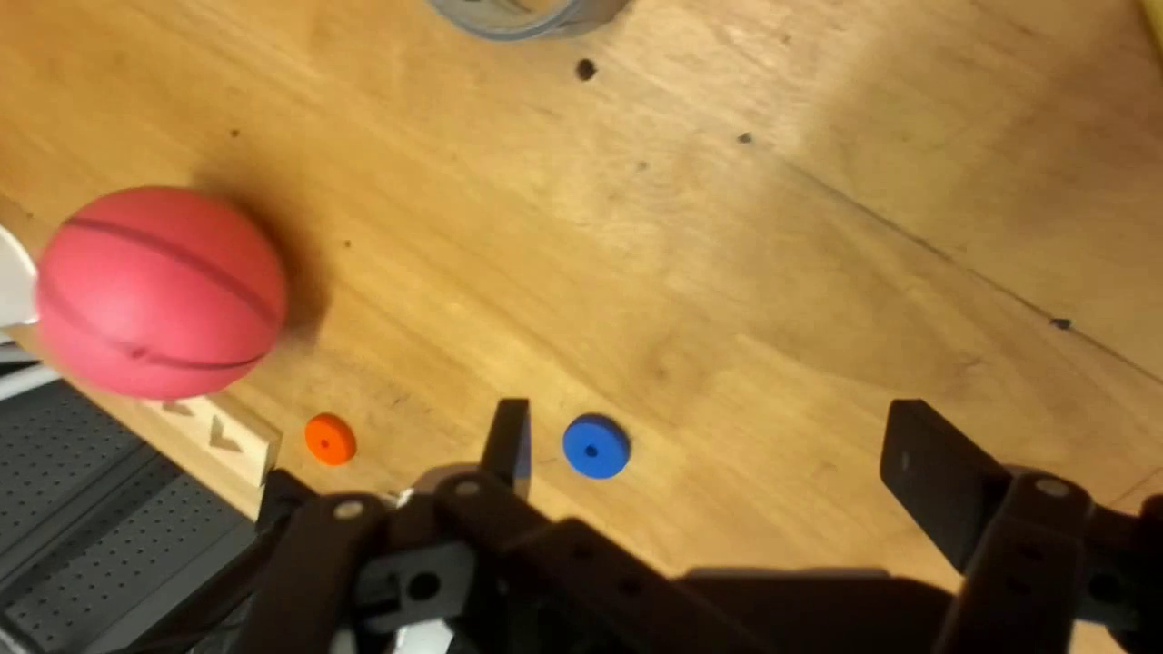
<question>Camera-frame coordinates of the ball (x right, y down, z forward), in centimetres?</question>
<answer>(-20.7, -1.7, 32.6)</answer>
